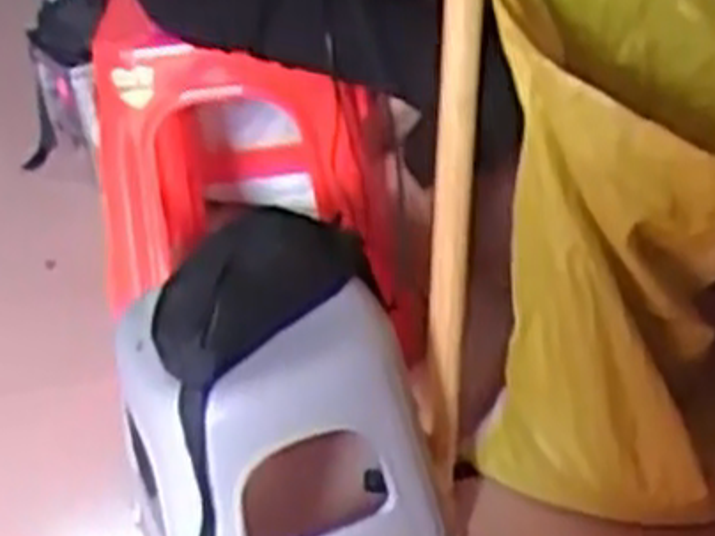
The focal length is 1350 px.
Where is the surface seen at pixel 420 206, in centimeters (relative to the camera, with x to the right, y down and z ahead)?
(7.6, -7.5, 163.5)

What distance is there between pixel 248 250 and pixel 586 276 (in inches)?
14.01

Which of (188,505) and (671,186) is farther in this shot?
(188,505)

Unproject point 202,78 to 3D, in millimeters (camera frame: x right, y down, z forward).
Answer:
(-180, -221, 1583)

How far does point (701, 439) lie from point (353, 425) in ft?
1.546

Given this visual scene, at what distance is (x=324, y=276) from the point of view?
1.398 m

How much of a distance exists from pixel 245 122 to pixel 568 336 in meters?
0.719

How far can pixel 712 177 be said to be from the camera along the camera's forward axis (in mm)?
1083

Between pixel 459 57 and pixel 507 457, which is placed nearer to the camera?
pixel 459 57

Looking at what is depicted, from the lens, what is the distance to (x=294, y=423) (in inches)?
51.84

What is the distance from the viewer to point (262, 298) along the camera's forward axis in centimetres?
137.0

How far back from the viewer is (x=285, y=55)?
1.495 m

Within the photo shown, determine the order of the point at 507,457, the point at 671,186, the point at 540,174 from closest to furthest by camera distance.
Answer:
the point at 671,186, the point at 540,174, the point at 507,457

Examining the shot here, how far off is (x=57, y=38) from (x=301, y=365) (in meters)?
1.159

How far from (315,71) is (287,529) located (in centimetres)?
49.6

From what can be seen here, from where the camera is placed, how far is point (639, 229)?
3.737 ft

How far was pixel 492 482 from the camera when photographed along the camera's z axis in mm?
1568

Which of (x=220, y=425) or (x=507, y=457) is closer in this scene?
(x=220, y=425)

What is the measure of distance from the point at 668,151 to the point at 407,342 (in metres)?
0.504

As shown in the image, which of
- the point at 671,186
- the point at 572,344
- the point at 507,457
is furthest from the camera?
the point at 507,457

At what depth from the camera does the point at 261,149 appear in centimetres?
190.8

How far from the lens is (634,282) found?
1229 millimetres

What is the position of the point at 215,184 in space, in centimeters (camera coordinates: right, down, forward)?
(-20.8, -12.2, 199.0)
